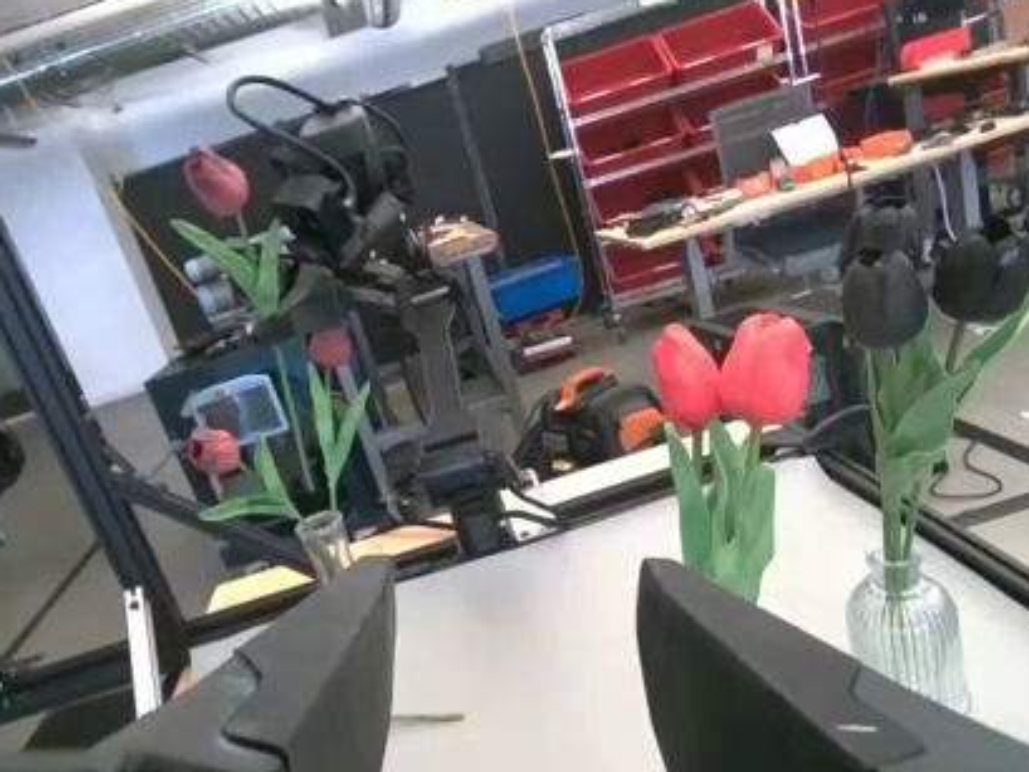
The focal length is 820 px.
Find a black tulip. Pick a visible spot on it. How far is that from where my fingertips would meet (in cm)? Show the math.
Where the fingertips would meet: at (522, 584), depth ≈ 10.9 cm
Black tulip: at (884, 297), depth ≈ 35.7 cm
Forward = object depth - fingertip depth = 35.7 - 10.9 = 24.8 cm
Right of the fingertips ≈ 18.4 cm
Down from the fingertips ≈ -8.3 cm
Total distance = √(forward² + right² + down²) = √(24.8² + 18.4² + (-8.3)²) = 32.0 cm
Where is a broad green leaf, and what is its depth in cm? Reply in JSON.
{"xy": [235, 265], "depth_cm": 70.3}
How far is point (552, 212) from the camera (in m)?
4.523
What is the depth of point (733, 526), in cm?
34.5
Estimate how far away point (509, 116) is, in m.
4.464
